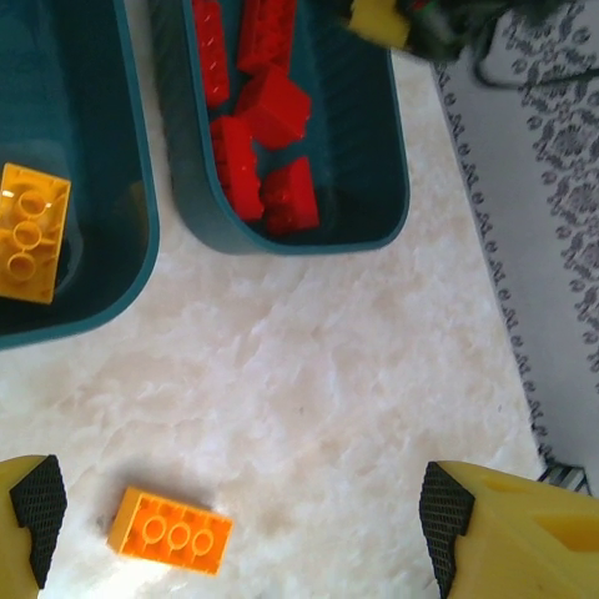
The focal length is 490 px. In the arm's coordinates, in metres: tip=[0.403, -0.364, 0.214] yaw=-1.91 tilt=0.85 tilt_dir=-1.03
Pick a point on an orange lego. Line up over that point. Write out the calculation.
Orange lego: at (156, 529)
Where the gripper would land: (21, 420)
Error right in the image ≈ 0.068 m
Error up in the image ≈ -0.059 m
Image right, in the arm's axes = (cos(yaw), sin(yaw)) = (cos(-1.91), sin(-1.91)) = (-0.333, -0.943)
Image up, in the arm's axes = (-sin(yaw), cos(yaw)) = (0.943, -0.333)
Move = error right × image right + error up × image up = 0.068 × (-0.333, -0.943) + (-0.059) × (0.943, -0.333) = (-0.078, -0.044) m
New position = tip + move = (0.403, -0.364) + (-0.078, -0.044) = (0.325, -0.408) m
Distance to move = √((-0.078)² + (-0.044)²) = 0.090 m
Lined up before the move (within 0.02 m)? 0.090 ≥ 0.02, so no
